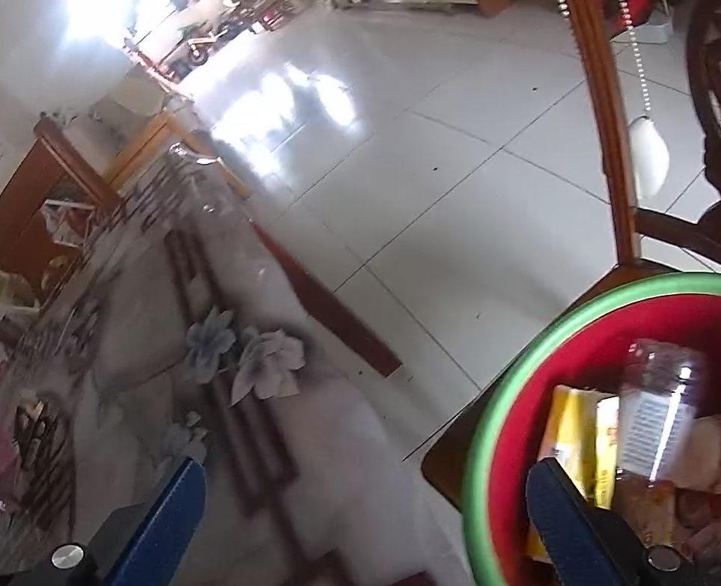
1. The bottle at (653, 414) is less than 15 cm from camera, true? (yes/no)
No
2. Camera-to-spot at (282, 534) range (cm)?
Roughly 20.1 cm from the viewpoint.
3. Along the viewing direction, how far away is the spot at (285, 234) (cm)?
It's roughly 180.0 cm from the lens.
